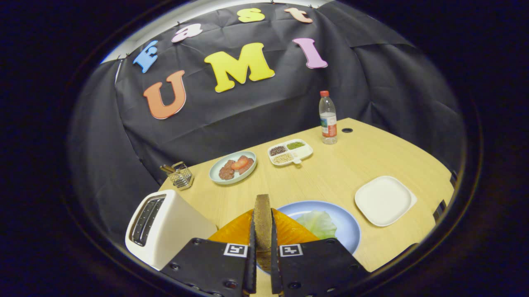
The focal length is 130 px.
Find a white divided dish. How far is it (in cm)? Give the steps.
Position in the image: (305, 152)
Edges: (269, 159), (311, 146)
Size in the image = sqrt((311 - 269)^2 + (159 - 146)^2) = 44 px
Real size ≈ 17.3 cm
Distance from the camera = focal length * real size / size in the image = 130 * 17.3 / 44 = 51.1 cm
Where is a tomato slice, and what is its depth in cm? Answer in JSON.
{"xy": [239, 163], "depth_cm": 52.3}
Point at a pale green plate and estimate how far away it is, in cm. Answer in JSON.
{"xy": [214, 170], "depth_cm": 52.7}
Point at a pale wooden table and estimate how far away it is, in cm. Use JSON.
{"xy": [331, 177], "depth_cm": 34.3}
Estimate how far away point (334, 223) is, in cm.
19.7
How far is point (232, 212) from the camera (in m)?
0.312
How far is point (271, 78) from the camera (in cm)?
66.0
